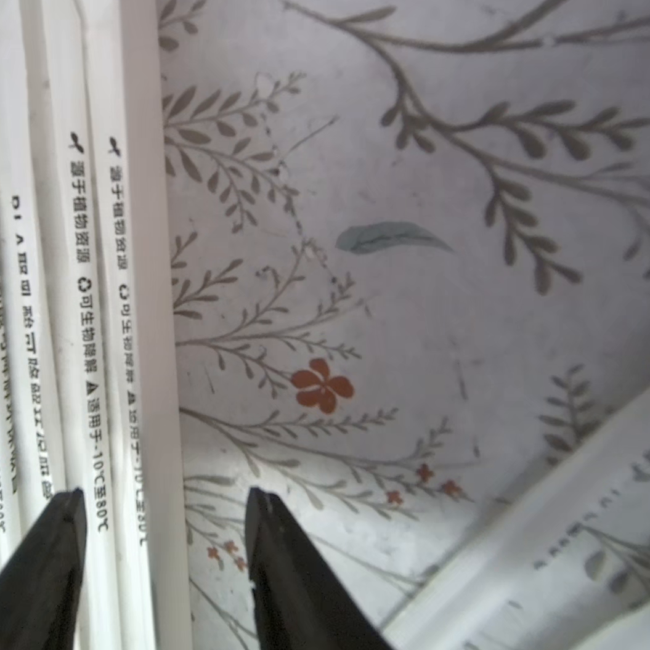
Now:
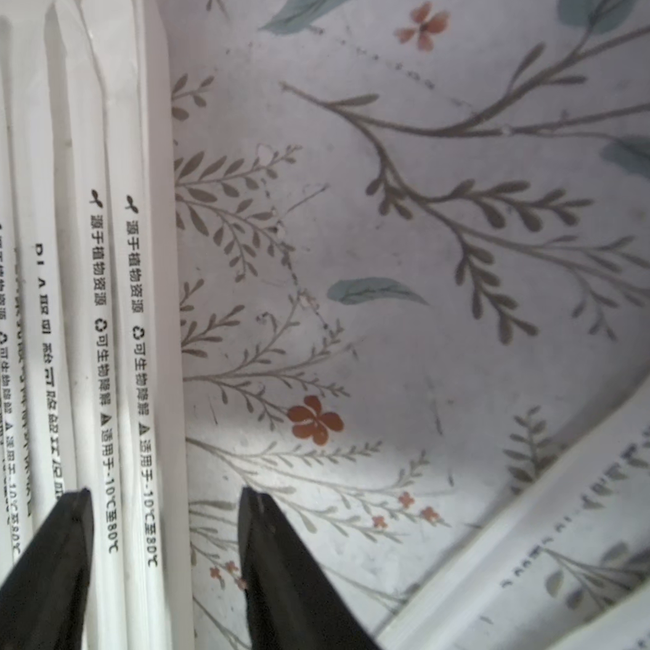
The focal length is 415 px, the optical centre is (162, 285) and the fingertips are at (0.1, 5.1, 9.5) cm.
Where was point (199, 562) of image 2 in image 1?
[195, 542]
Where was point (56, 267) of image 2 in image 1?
[35, 222]
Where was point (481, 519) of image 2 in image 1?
[511, 493]
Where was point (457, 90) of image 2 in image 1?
out of view
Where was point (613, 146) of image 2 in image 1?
out of view
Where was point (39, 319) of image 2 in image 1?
[18, 280]
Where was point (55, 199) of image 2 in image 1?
[31, 146]
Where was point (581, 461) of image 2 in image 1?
[631, 426]
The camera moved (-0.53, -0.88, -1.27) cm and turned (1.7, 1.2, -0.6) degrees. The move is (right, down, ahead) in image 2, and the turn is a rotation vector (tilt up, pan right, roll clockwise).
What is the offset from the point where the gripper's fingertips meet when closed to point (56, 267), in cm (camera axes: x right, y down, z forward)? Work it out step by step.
Same point in image 1: (35, 222)
Lens distortion: small
With the camera's turn undone = (35, 222) rotated by (-1.7, -1.2, 0.6) degrees = (27, 233)
Disparity in y = 233 − 267 = -34 px
Pixels from centre = 233 − 285 = -52 px
Depth = (focal length × move down − pixels from centre × move ahead) / disparity = (415 × (-0.88) − (-52) × (-1.27)) / (-34) = (-365.2 − 66.04) / (-34) = -431.24 / (-34) = 12.7 cm
Right of the camera = (x − centre x) × depth / focal length = (56 − 162) × 12.7 / 415 = -3.2 cm
Down from the camera = (y − centre y) × depth / focal length = (267 − 285) × 12.7 / 415 = -0.6 cm
From the fingertips = (right, down, depth) − fingertips = (-3.2, -0.6, 12.7) − (0.1, 5.1, 9.5) = (-3.3, -5.7, 3.2) cm
Would closing now pinch that exact spot? no
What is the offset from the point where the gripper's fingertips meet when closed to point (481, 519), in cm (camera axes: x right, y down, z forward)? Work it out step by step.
Same point in image 1: (511, 493)
Lens distortion: small
With the camera's turn undone = (511, 493) rotated by (-1.7, -1.2, 0.6) degrees = (499, 509)
Disparity in x = 499 − 481 = 18 px
Pixels from centre = 499 − 162 = 337 px
Depth = (focal length × move right − pixels from centre × move ahead) / disparity = (415 × (-0.53) − 337 × (-1.27)) / 18 = (-219.95 − (-427.99)) / 18 = 208.04 / 18 = 11.6 cm
Right of the camera ≈ 9.0 cm
Down from the camera ≈ 6.1 cm
From the fingertips = (right, down, depth) − fingertips = (9.0, 6.1, 11.6) − (0.1, 5.1, 9.5) = (8.9, 1.0, 2.1) cm
Would closing now pinch that exact spot? no
